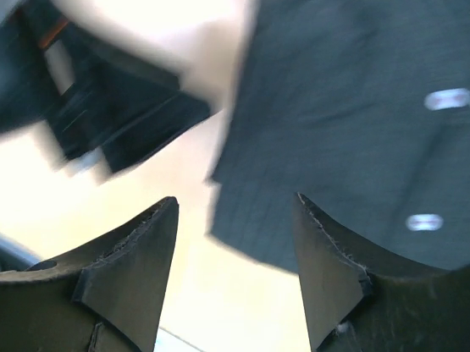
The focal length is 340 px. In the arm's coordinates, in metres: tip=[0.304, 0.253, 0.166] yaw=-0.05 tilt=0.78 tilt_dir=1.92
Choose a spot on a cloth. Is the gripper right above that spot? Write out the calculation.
Cloth: at (374, 111)
Spot straight below the gripper: (289, 163)
Gap right in the picture ≈ 0.056 m
Gap up in the picture ≈ 0.037 m
Picture right, in the arm's axes = (cos(yaw), sin(yaw)) = (cos(-0.05), sin(-0.05)) = (0.999, -0.050)
Picture up, in the arm's axes = (-sin(yaw), cos(yaw)) = (0.050, 0.999)
Move = gap right * picture right + gap up * picture up = 0.056 * (0.999, -0.050) + 0.037 * (0.050, 0.999) = (0.058, 0.034) m
Goal = tip + move = (0.304, 0.253) + (0.058, 0.034) = (0.362, 0.287) m
Length of the move = sqrt(0.058^2 + 0.034^2) = 0.067 m
Lined up (within 0.02 m)? 0.067 >= 0.02, so no
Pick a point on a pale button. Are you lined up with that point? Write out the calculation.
Pale button: at (423, 221)
Spot straight below the gripper: (289, 163)
Gap right in the picture ≈ 0.091 m
Gap up in the picture ≈ -0.035 m
Picture right, in the arm's axes = (cos(yaw), sin(yaw)) = (cos(-0.05), sin(-0.05)) = (0.999, -0.050)
Picture up, in the arm's axes = (-sin(yaw), cos(yaw)) = (0.050, 0.999)
Move = gap right * picture right + gap up * picture up = 0.091 * (0.999, -0.050) + (-0.035) * (0.050, 0.999) = (0.089, -0.040) m
Goal = tip + move = (0.304, 0.253) + (0.089, -0.040) = (0.393, 0.213) m
Length of the move = sqrt(0.089^2 + (-0.040)^2) = 0.098 m
Lined up (within 0.02 m)? 0.098 >= 0.02, so no
